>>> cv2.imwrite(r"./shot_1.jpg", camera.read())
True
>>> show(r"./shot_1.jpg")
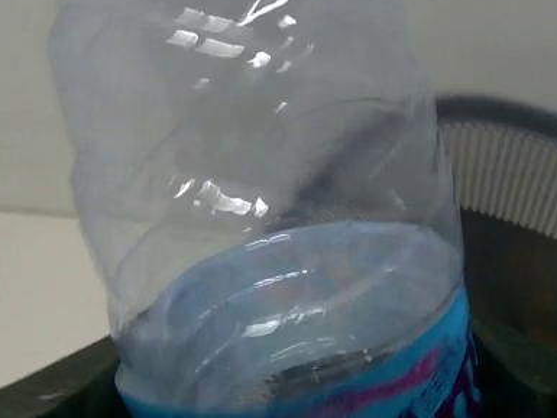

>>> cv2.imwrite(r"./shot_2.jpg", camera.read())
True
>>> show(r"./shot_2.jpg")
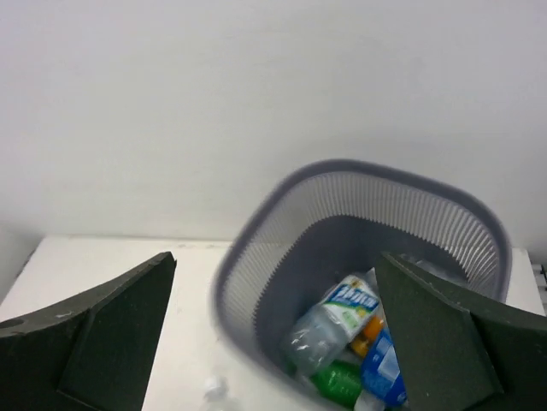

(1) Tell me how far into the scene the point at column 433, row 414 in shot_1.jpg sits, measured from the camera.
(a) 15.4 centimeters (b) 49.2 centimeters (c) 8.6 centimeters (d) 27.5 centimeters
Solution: (c) 8.6 centimeters
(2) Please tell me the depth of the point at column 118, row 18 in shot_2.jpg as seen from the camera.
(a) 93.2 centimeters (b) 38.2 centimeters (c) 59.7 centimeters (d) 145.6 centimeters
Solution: (b) 38.2 centimeters
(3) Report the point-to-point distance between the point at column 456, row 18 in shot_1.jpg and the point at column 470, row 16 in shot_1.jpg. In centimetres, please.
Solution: 0.9 centimeters
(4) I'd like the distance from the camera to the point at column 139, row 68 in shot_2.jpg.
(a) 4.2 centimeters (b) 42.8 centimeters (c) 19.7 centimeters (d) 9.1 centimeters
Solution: (b) 42.8 centimeters
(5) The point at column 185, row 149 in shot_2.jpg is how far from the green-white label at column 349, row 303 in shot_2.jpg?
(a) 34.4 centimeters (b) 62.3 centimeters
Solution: (a) 34.4 centimeters
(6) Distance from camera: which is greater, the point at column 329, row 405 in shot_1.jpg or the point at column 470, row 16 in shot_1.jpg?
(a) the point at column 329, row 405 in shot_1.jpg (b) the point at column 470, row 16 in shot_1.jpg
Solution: (b) the point at column 470, row 16 in shot_1.jpg
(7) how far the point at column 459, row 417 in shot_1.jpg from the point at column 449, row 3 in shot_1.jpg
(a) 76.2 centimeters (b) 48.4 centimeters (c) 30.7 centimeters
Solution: (c) 30.7 centimeters
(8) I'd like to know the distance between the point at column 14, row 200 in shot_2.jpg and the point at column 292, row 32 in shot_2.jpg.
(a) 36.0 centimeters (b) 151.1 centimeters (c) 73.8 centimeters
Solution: (c) 73.8 centimeters
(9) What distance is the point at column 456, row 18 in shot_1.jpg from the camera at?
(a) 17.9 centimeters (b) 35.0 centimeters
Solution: (b) 35.0 centimeters
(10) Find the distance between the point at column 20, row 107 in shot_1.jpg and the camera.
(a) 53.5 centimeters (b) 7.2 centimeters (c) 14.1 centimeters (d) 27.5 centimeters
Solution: (a) 53.5 centimeters
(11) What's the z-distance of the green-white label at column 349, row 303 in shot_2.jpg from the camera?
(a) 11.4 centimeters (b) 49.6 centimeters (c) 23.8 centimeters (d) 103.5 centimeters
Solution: (b) 49.6 centimeters
